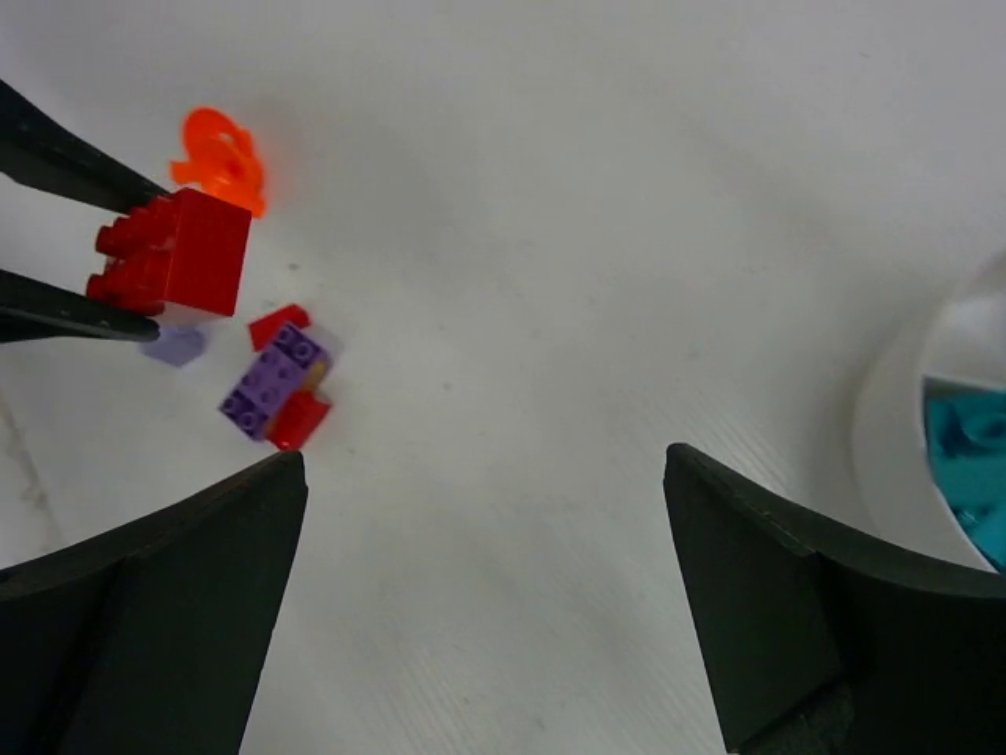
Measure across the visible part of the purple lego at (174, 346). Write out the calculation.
True span ~ 3.9 cm
Endpoints: (140, 346), (205, 346)
Span in the image = 205 - 140 = 65 px
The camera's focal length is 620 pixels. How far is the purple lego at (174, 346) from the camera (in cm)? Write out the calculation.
Distance = focal length * true span / span in the image = 620 * 3.9 / 65 = 37.2 cm
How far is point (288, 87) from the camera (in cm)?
41.9
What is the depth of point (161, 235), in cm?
17.3
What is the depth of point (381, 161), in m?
0.387
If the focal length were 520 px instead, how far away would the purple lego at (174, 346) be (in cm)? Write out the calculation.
Distance = focal length * true span / span in the image = 520 * 3.9 / 65 = 31.2 cm
